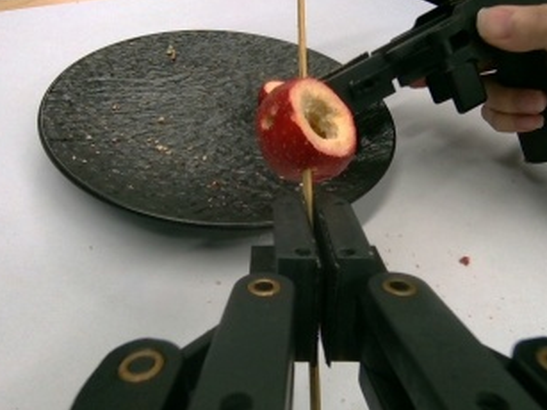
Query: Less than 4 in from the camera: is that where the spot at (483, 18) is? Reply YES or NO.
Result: NO.
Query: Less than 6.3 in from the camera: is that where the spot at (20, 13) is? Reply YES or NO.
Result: NO.
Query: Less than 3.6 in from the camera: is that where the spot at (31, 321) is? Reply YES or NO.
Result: NO.
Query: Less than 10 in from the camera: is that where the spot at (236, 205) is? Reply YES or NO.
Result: YES.
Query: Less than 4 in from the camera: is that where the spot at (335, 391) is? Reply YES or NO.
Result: NO.
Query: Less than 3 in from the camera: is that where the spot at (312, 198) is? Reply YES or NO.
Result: NO.
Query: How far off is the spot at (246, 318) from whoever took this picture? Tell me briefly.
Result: 2.5 in from the camera.
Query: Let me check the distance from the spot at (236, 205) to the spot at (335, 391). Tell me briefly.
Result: Estimated: 3.6 in.
